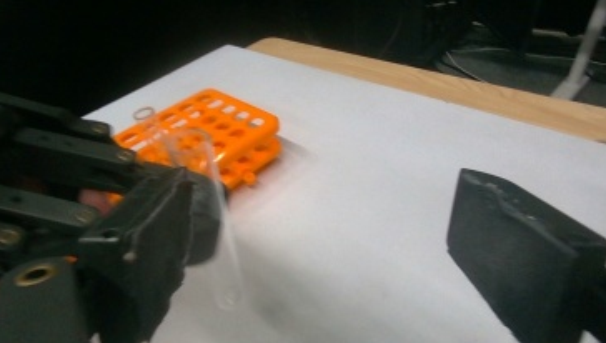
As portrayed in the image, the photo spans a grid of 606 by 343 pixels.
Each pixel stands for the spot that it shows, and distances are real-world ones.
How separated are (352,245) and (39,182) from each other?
206 mm

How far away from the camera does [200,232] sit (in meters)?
0.133

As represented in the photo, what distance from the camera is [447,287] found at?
245mm

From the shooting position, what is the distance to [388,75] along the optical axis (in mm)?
517

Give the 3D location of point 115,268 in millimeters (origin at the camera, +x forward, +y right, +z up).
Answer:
(65, -35, -18)

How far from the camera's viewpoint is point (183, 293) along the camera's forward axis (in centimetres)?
26.2

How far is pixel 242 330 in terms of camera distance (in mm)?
237

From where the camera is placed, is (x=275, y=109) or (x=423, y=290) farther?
(x=275, y=109)

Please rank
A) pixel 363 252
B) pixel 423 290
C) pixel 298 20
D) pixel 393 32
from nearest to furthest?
1. pixel 423 290
2. pixel 363 252
3. pixel 393 32
4. pixel 298 20

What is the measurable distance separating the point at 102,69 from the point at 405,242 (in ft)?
3.182

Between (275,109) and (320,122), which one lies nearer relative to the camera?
(320,122)

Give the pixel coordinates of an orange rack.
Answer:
(213, 132)

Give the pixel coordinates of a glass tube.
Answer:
[227,270]

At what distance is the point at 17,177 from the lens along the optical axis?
0.482 ft

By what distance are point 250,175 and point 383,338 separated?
0.577 feet

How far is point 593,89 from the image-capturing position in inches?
58.18

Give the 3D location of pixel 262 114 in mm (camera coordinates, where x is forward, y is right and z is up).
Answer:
(347, -40, 55)

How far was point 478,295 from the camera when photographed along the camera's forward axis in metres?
0.238

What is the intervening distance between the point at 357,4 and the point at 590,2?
1.055 m
